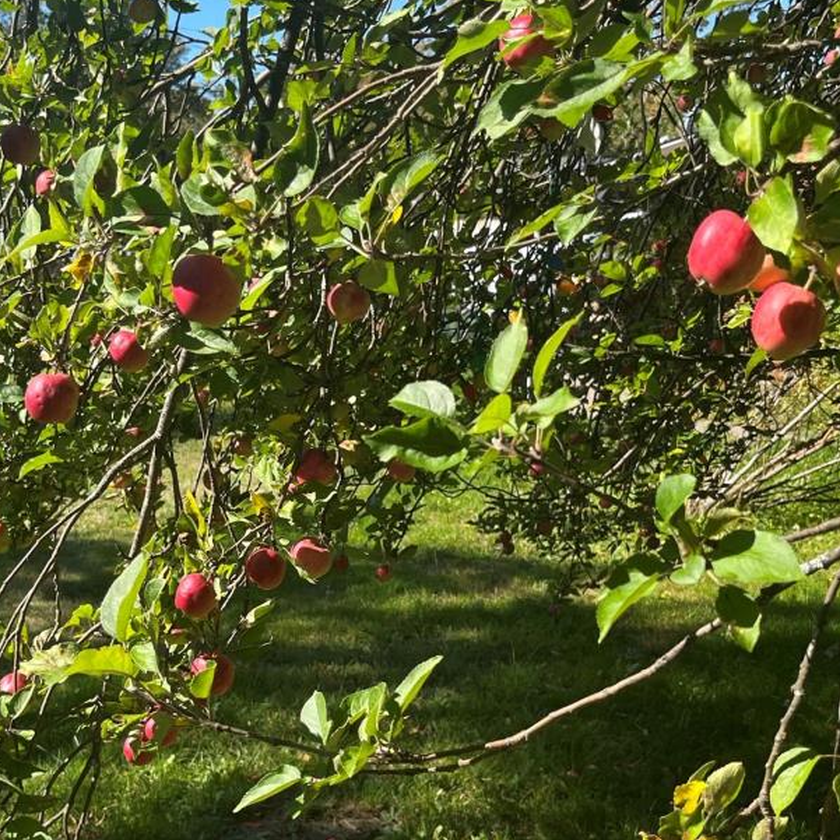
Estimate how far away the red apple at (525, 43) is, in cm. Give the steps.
Edges: (500, 55), (541, 29)
True size ≈ 5.1 cm
Apparent size = √((541 - 500)² + (55 - 29)²) = 49 px
Focal length ≈ 1150 px
Depth = focal length × true size / apparent size = 1150 × 5.1 / 49 = 119.7 cm
